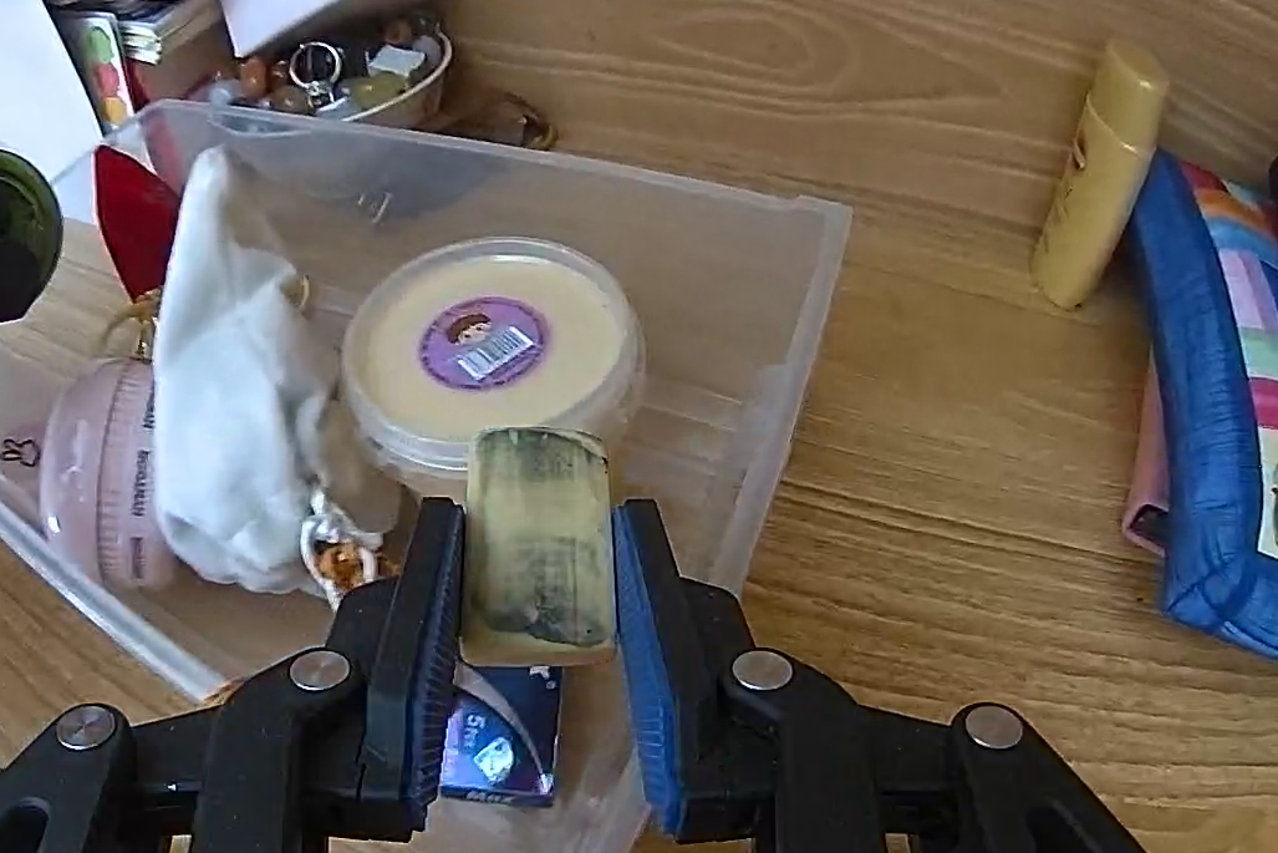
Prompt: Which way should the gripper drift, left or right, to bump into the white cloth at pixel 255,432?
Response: Left.

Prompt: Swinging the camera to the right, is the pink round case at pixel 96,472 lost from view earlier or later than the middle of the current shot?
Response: Earlier.

